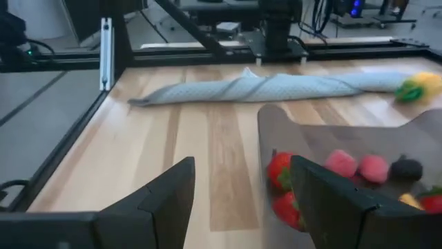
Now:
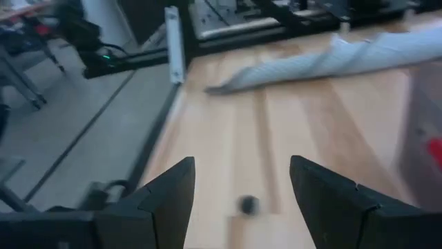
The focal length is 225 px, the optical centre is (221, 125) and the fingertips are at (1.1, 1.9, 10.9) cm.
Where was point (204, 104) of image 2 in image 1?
[125, 113]
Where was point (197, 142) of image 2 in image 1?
[111, 146]
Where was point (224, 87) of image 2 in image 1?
[146, 100]
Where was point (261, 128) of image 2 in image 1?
[170, 139]
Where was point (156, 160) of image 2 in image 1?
[66, 162]
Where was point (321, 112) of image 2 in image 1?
[220, 130]
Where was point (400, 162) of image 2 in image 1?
[261, 172]
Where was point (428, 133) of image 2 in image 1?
[278, 151]
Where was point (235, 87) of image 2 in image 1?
[155, 101]
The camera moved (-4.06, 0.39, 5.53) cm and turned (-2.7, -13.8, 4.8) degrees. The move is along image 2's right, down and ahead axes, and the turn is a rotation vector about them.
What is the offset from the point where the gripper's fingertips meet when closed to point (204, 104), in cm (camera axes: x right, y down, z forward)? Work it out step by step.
Same point in image 1: (125, 113)
Lens distortion: small
With the camera's turn undone = (125, 113) rotated by (2.7, 13.8, -4.8) degrees = (183, 109)
Parallax in x = 183 − 204 = -21 px
Pixels from centre = 183 − 221 = -38 px
Depth = (focal length × move right − pixels from centre × move ahead) / parallax = (225 × (-4.06) − (-38) × 5.53) / (-21) = (-913.5 − (-210.14)) / (-21) = -703.36 / (-21) = 33.5 cm
Right of the camera = (x − centre x) × depth / focal length = (204 − 221) × 33.5 / 225 = -2.5 cm
Down from the camera = (y − centre y) × depth / focal length = (104 − 125) × 33.5 / 225 = -3.1 cm
From the fingertips = (right, down, depth) − fingertips = (-2.5, -3.1, 33.5) − (1.1, 1.9, 10.9) = (-3.6, -5.0, 22.6) cm
Between the fingers? no
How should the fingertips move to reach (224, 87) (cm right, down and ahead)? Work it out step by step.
Same point in image 1: (146, 100)
Lens distortion: small
With the camera's turn undone = (146, 100) rotated by (2.7, 13.8, -4.8) degrees = (200, 95)
Parallax in x = 200 − 224 = -24 px
Pixels from centre = 200 − 221 = -21 px
Depth = (focal length × move right − pixels from centre × move ahead) / parallax = (225 × (-4.06) − (-21) × 5.53) / (-24) = (-913.5 − (-116.13)) / (-24) = -797.37 / (-24) = 33.2 cm
Right of the camera = (x − centre x) × depth / focal length = (224 − 221) × 33.2 / 225 = 0.4 cm
Down from the camera = (y − centre y) × depth / focal length = (87 − 125) × 33.2 / 225 = -5.6 cm
From the fingertips = (right, down, depth) − fingertips = (0.4, -5.6, 33.2) − (1.1, 1.9, 10.9) = (-0.7, -7.5, 22.3) cm
Between the fingers? no
